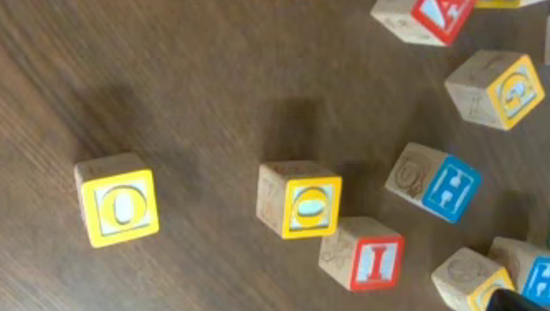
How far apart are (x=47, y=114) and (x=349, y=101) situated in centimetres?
15.9

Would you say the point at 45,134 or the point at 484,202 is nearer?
the point at 45,134

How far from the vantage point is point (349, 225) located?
30.5cm

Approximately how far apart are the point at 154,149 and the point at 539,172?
0.261m

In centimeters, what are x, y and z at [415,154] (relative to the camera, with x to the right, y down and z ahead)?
(7.6, -0.1, 31.6)

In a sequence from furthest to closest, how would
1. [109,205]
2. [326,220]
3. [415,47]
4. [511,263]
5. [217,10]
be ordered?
[511,263], [415,47], [326,220], [217,10], [109,205]

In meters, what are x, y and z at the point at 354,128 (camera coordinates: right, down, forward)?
(0.042, -0.015, 0.306)

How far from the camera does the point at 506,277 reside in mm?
344

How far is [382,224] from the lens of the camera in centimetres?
31.0

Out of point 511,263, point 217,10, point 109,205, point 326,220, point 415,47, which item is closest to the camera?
point 109,205

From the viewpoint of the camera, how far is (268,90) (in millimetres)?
276

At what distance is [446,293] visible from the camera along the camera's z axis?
14.12 inches

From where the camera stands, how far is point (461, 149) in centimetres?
34.6

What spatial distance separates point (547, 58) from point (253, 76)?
196 millimetres

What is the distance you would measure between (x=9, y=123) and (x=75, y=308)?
0.326ft

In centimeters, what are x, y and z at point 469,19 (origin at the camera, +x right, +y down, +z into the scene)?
(10.8, -7.7, 32.4)

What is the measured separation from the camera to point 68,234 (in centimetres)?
24.6

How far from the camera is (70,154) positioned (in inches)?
9.33

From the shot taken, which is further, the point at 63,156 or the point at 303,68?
the point at 303,68

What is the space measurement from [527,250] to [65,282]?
27.8 cm

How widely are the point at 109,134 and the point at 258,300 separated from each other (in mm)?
129

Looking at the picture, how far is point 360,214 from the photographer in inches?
12.69
